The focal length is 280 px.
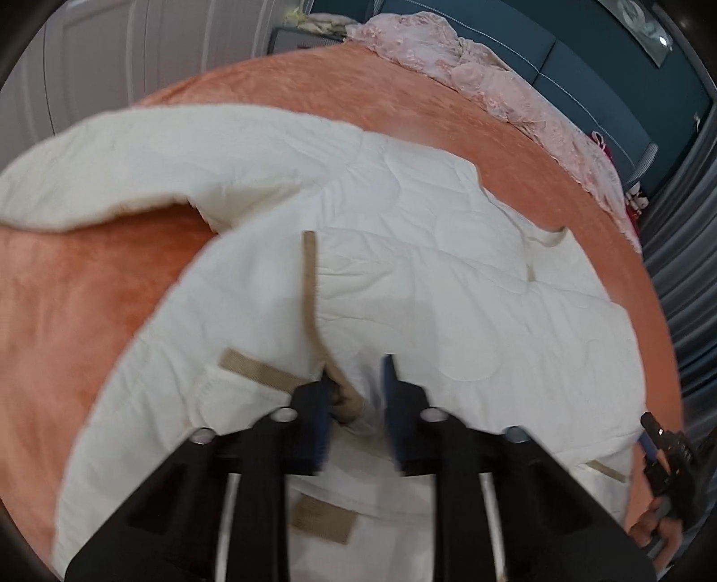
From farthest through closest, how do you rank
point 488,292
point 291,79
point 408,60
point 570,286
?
point 408,60 → point 291,79 → point 570,286 → point 488,292

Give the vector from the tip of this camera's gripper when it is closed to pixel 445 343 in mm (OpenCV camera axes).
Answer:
(53, -3, 31)

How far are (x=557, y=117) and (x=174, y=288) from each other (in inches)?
56.48

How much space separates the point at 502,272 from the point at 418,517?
0.654ft

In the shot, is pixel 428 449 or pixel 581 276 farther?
pixel 581 276

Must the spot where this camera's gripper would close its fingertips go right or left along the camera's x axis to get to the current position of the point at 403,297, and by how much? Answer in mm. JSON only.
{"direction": "right", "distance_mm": 28}

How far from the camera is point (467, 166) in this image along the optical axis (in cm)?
31.9

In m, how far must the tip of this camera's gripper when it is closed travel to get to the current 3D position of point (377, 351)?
0.018

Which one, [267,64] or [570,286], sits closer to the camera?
[570,286]

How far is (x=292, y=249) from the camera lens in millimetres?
163

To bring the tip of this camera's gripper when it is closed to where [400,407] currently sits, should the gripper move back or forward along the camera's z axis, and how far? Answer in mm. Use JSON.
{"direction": "back", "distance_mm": 47}

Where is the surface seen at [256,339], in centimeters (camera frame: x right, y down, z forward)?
(-5.1, 2.4, 13.0)

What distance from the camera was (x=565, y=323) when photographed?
0.215 meters

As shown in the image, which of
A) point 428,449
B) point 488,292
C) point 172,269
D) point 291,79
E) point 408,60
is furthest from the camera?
point 408,60

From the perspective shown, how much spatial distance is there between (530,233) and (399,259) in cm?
24.2

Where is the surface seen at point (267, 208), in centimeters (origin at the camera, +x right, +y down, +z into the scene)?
(-6.0, -5.5, 16.9)

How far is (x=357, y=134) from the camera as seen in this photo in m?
0.264

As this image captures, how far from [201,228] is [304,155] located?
0.327ft

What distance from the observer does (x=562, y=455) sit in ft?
0.468

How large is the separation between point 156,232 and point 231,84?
0.318 m

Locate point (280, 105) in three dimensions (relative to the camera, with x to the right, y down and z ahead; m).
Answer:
(-0.107, -0.252, 0.303)

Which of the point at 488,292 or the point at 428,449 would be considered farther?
the point at 488,292

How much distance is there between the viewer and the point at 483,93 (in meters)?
0.773

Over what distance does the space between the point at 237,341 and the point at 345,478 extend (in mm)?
84

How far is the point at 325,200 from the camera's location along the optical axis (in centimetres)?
19.0

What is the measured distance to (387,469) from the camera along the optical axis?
0.373 ft

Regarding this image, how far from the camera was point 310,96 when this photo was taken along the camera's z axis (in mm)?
349
